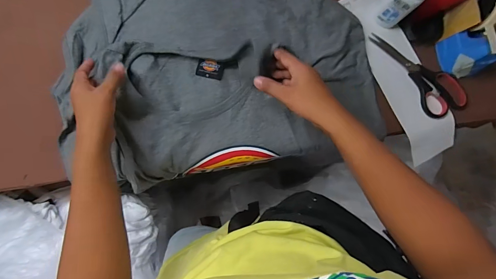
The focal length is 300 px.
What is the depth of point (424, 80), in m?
0.492
